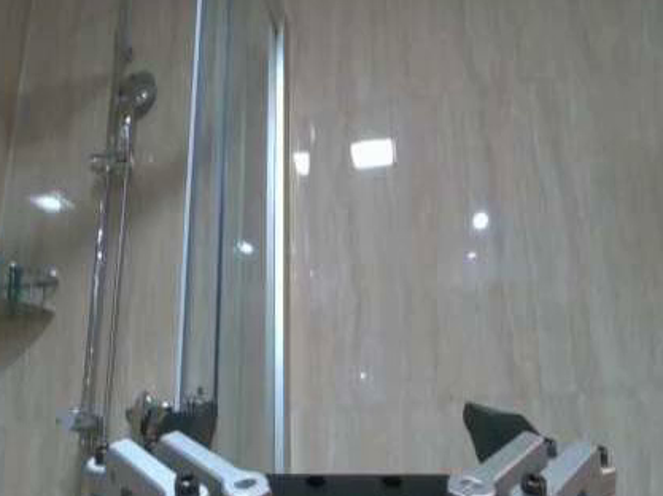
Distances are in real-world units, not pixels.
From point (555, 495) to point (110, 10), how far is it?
1.770m

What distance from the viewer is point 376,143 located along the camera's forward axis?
1.351 m

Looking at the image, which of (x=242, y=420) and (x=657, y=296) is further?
(x=657, y=296)

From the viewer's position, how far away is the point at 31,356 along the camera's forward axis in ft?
4.456

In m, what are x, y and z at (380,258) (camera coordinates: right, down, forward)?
(0.120, 0.020, 1.275)

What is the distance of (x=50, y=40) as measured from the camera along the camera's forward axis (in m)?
1.626

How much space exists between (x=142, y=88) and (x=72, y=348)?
592mm

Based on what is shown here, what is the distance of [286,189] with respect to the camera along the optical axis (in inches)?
53.08

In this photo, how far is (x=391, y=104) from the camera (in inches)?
53.95

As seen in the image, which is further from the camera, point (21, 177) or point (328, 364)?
point (21, 177)

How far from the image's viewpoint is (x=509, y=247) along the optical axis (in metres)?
1.232

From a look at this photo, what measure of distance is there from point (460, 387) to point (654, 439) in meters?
0.398

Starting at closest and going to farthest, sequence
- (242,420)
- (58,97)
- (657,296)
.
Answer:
(242,420)
(657,296)
(58,97)

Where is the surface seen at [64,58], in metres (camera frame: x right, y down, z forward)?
(-0.847, -0.451, 1.595)

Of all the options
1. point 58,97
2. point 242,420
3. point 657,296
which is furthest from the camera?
point 58,97

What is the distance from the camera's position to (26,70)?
1.611 m

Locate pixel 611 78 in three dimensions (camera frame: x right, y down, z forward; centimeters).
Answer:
(69.3, -31.5, 129.3)

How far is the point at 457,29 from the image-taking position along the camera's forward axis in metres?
1.395

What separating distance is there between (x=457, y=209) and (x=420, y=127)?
0.191m

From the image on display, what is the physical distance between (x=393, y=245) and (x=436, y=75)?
14.67 inches

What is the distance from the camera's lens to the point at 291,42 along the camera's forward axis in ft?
4.821

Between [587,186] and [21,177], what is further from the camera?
[21,177]

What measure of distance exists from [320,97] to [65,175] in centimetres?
76.9
